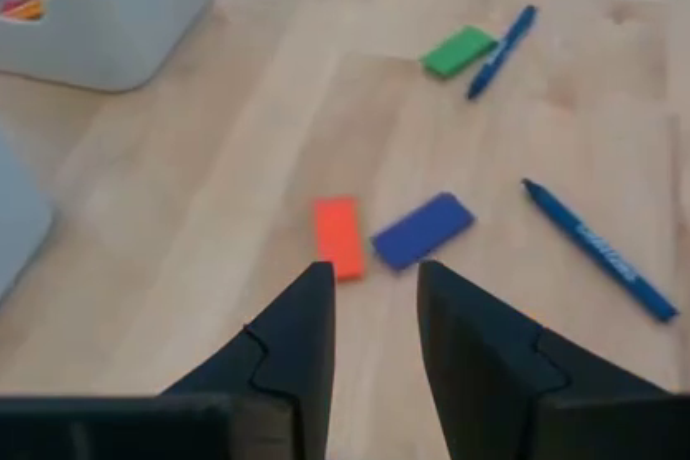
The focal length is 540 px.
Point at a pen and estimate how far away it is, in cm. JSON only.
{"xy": [601, 249], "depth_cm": 23.8}
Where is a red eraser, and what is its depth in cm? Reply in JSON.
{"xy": [336, 237], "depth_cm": 25.9}
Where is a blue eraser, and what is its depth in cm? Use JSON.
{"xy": [422, 229], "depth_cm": 25.8}
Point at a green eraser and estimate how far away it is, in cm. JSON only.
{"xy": [459, 50], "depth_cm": 32.6}
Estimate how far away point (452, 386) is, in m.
0.09
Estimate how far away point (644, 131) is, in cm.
28.0
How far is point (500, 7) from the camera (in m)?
0.35
